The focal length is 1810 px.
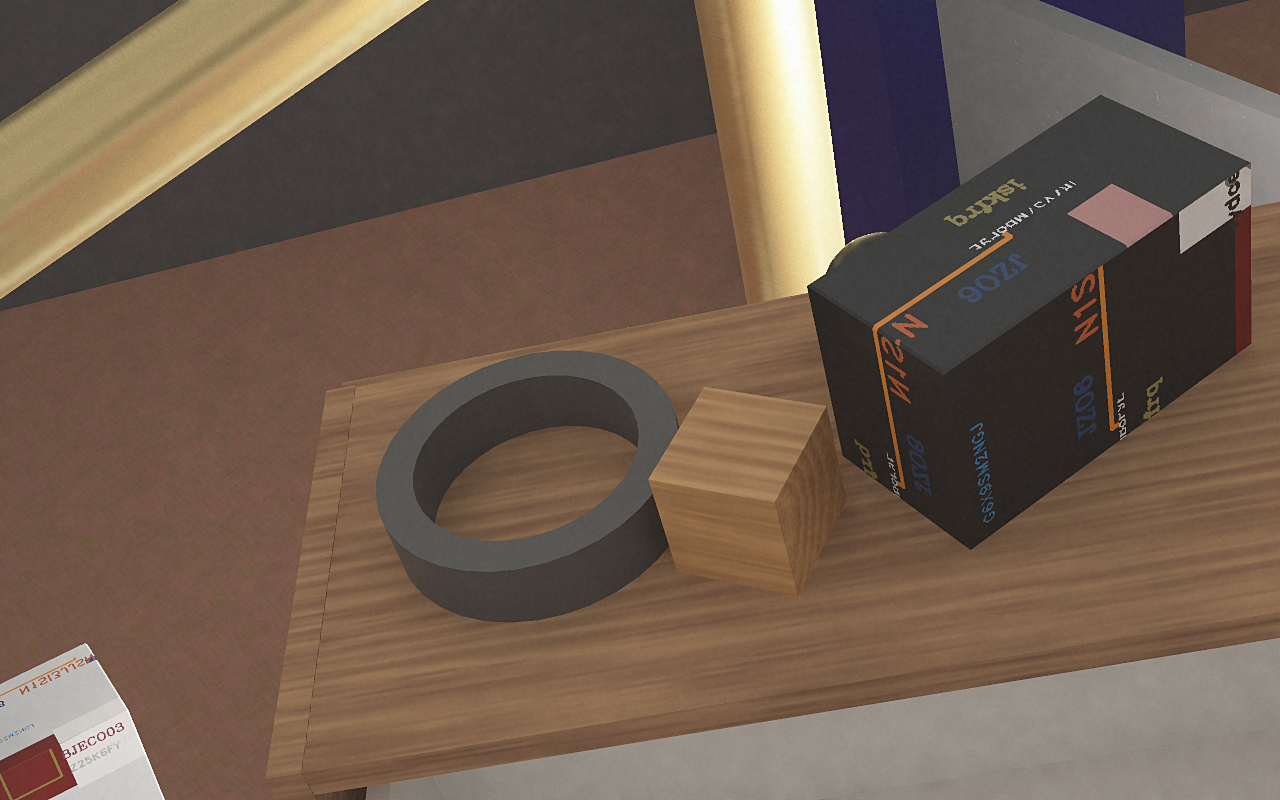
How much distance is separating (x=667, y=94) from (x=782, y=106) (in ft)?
7.452

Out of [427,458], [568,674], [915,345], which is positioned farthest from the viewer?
[427,458]

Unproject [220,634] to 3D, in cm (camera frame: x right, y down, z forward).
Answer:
(-59.6, 33.3, 257.4)

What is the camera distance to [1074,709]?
1.995 feet

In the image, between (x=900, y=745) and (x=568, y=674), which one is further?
(x=900, y=745)

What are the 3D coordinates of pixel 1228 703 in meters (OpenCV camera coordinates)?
(0.198, 0.102, 0.608)

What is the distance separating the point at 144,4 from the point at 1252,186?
7.284 ft

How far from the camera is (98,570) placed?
2734mm

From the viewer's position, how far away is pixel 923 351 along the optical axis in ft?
1.667

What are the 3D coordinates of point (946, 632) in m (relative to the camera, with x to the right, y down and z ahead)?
(0.089, 0.068, 0.527)

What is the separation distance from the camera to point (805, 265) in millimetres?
990

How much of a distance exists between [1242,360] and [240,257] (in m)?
2.857

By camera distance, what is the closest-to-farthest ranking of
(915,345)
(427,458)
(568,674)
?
(915,345)
(568,674)
(427,458)

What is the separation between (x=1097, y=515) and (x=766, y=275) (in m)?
0.468

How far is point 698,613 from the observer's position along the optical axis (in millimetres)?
554

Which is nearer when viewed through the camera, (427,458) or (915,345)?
(915,345)

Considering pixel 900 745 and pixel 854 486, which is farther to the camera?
pixel 900 745

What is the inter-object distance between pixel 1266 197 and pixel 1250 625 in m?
0.712

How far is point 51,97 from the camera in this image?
761mm

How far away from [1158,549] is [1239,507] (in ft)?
0.093

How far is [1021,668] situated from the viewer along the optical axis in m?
0.519

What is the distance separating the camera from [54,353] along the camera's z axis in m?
3.185

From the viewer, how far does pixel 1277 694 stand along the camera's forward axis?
0.606 meters
